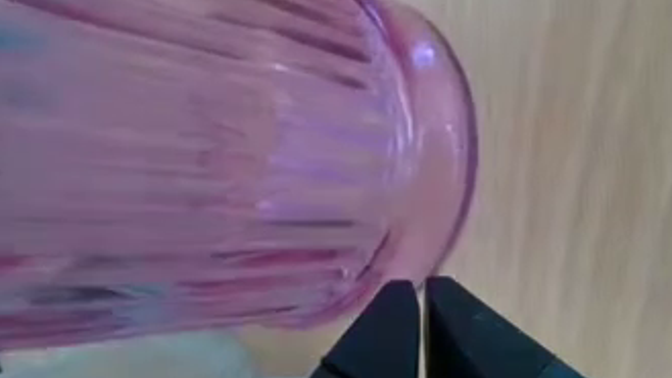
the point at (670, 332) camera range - 0.137 m
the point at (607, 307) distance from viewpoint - 0.144 m
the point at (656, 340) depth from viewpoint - 0.139 m
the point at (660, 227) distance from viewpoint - 0.135 m
